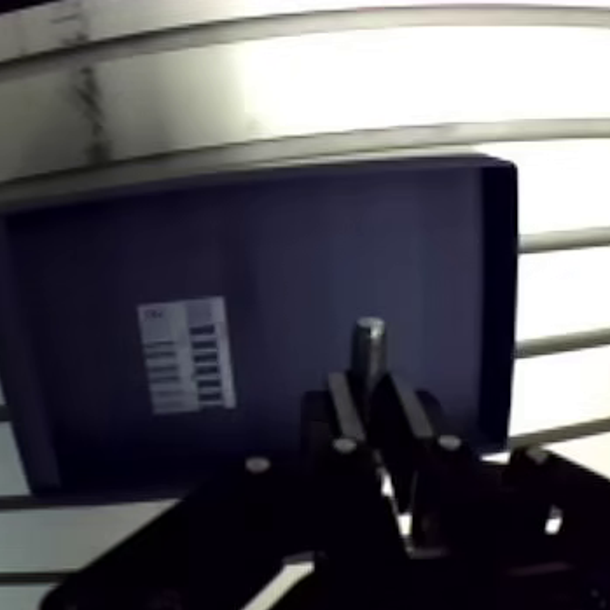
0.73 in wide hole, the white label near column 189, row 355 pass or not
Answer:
no
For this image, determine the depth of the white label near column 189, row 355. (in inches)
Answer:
about 11.1 in
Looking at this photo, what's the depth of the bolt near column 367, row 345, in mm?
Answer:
about 170 mm
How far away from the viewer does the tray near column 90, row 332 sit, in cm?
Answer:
about 27.6 cm
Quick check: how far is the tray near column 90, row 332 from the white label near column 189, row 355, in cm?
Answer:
about 4.3 cm
